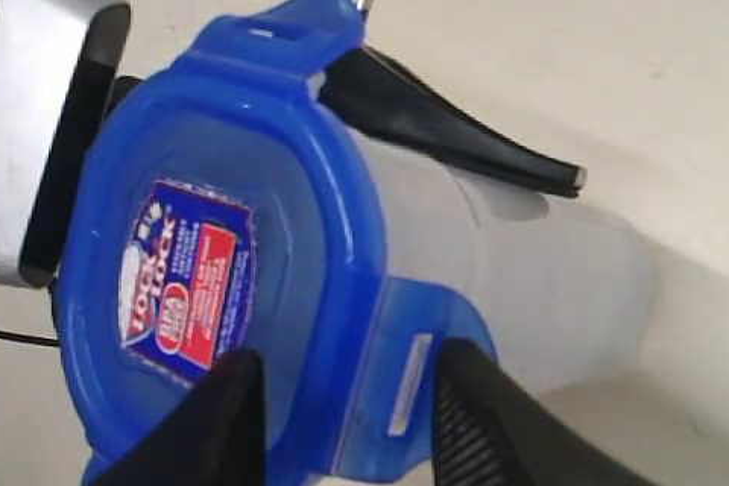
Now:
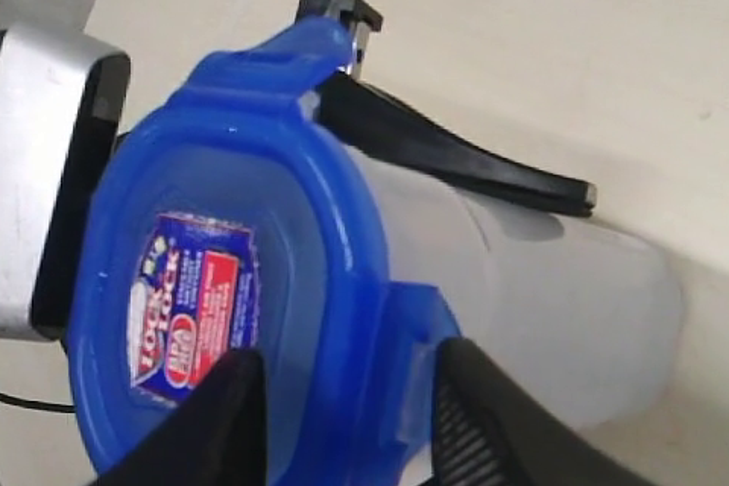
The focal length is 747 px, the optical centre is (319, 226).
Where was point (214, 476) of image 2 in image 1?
on the gripper
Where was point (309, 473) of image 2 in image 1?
moved
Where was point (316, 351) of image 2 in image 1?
moved
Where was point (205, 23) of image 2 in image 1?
out of view
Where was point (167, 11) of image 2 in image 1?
out of view
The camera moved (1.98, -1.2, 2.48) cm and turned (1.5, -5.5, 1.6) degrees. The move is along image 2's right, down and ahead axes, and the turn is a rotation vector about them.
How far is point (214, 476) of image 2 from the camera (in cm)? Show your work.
Match in image 1: it moves with the camera, so can't triangulate
Estimated depth: about 7.8 cm
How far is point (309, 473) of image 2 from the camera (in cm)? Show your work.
Match in image 1: it moved, so can't triangulate
Estimated depth: about 11.4 cm
